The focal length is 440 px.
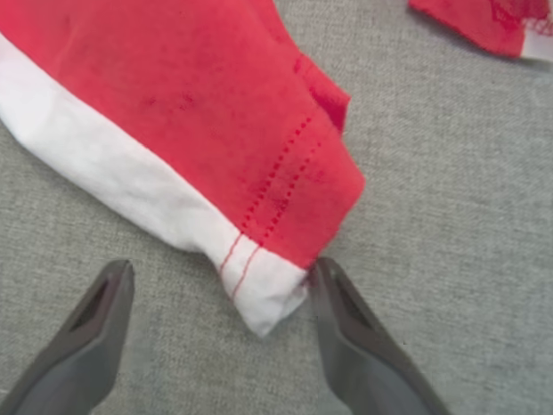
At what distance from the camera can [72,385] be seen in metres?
0.070

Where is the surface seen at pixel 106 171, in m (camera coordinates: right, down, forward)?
(-0.045, -0.010, 0.114)

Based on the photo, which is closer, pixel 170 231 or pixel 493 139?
pixel 170 231

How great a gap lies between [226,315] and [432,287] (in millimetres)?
53

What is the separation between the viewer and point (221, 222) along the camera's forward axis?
0.104 m

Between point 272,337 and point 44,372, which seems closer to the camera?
point 44,372

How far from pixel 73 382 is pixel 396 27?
14.5 centimetres

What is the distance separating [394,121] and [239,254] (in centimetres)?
6.8

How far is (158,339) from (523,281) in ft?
0.311

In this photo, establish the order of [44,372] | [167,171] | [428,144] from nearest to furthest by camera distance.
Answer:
[44,372], [167,171], [428,144]

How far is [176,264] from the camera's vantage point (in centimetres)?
12.0

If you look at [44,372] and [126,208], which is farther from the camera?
[126,208]

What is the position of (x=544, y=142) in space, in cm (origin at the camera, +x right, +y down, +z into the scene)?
(7.5, -1.8, 13.8)

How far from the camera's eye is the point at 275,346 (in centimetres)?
11.4

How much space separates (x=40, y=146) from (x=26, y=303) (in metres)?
0.045

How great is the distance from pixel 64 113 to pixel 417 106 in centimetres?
10.4

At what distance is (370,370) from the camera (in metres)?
0.077

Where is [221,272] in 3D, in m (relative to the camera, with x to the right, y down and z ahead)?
(-0.013, 0.015, 0.102)

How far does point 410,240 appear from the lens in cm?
12.5

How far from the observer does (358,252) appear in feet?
0.402

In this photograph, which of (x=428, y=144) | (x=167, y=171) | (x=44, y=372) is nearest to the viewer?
(x=44, y=372)

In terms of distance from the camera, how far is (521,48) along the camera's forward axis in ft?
0.491

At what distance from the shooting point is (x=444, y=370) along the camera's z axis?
0.370 ft
